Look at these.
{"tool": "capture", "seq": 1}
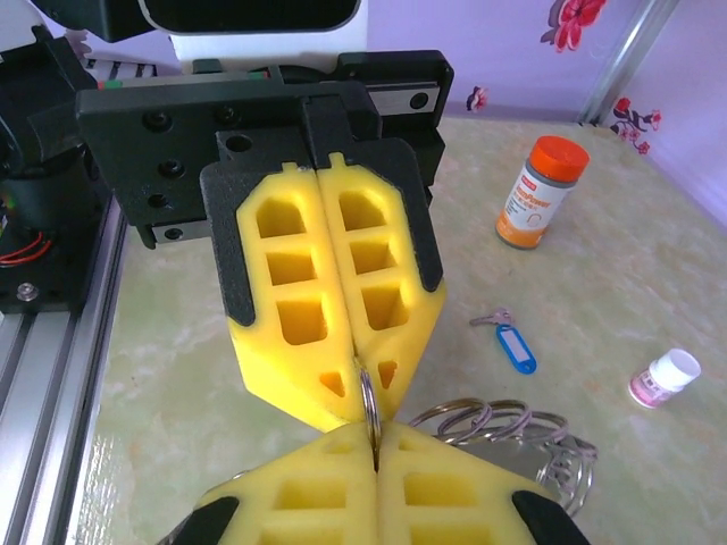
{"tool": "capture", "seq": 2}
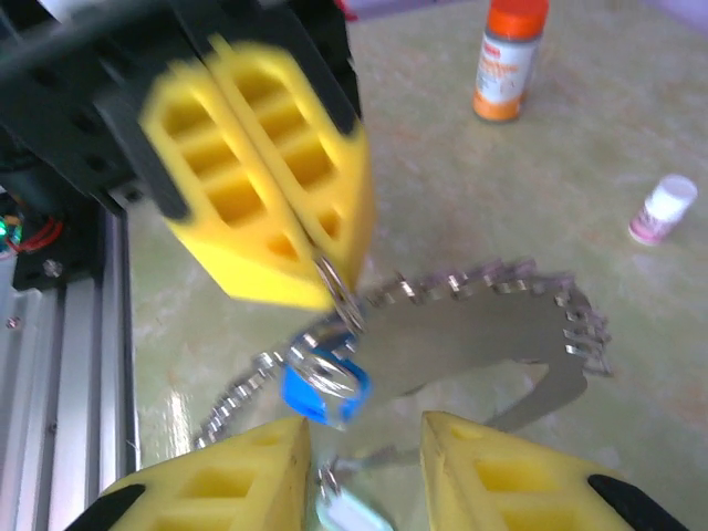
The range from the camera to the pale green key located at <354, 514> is 249 mm.
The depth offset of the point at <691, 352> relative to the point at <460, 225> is -77 mm.
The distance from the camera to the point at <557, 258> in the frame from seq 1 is 477 mm.
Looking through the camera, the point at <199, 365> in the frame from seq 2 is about 310 mm away.
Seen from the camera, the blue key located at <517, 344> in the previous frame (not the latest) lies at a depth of 379 mm.
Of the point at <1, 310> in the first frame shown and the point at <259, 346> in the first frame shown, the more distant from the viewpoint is the point at <1, 310> in the first frame shown.
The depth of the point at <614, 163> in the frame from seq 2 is 410 mm.
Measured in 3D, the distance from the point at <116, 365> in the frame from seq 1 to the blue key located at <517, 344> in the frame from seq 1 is 314 mm.
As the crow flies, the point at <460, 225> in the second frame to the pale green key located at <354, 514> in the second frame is 238 mm.
